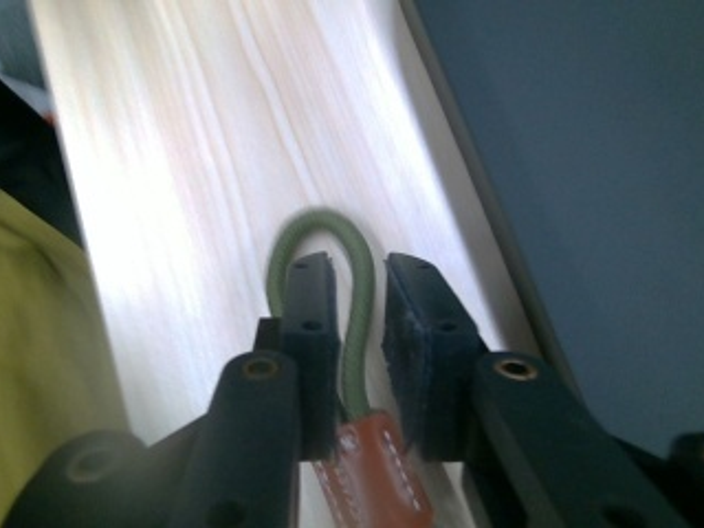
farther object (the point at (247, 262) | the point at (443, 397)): The point at (247, 262)
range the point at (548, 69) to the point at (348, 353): 104 millimeters
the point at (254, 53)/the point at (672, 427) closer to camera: The point at (672, 427)
